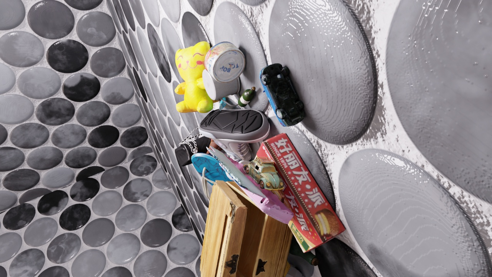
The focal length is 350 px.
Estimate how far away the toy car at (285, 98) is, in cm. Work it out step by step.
Endpoints: (270, 65), (295, 124)
Physical size ≈ 12.0 cm
Apparent size = √((295 − 270)² + (124 − 65)²) = 64 px
Distance = focal length × physical size ÷ apparent size = 350 × 12.0 ÷ 64 = 65.6 cm
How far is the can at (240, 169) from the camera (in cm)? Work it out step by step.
Endpoints: (228, 157), (248, 178)
Physical size ≈ 8.5 cm
Apparent size = √((248 − 228)² + (178 − 157)²) = 29 px
Distance = focal length × physical size ÷ apparent size = 350 × 8.5 ÷ 29 = 102.6 cm
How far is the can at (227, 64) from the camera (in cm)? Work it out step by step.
Endpoints: (204, 61), (245, 61)
Physical size ≈ 9.2 cm
Apparent size = 245 − 204 = 41 px
Distance = focal length × physical size ÷ apparent size = 350 × 9.2 ÷ 41 = 78.5 cm
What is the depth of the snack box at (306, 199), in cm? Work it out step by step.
Endpoints: (266, 140), (325, 242)
Physical size ≈ 25.3 cm
Apparent size = √((325 − 266)² + (242 − 140)²) = 118 px
Distance = focal length × physical size ÷ apparent size = 350 × 25.3 ÷ 118 = 75.0 cm
